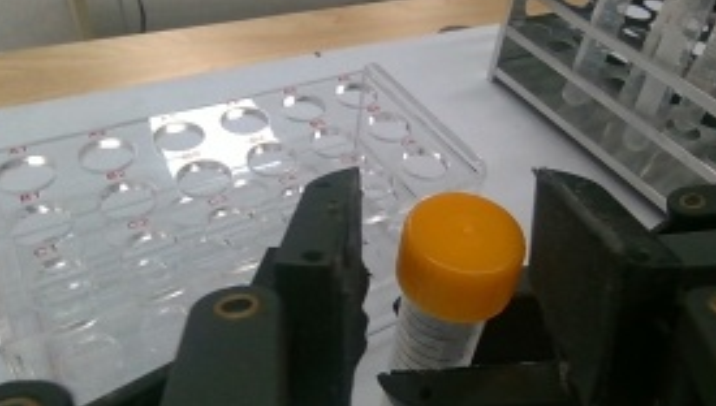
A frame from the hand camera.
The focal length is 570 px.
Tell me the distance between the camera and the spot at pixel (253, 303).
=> It's about 73 mm away.
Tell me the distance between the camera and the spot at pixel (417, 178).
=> It's about 198 mm away.
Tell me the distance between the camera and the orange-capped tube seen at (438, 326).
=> It's about 105 mm away.
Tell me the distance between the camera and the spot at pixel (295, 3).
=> It's about 2019 mm away.
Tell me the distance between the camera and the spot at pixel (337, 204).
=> It's about 93 mm away.
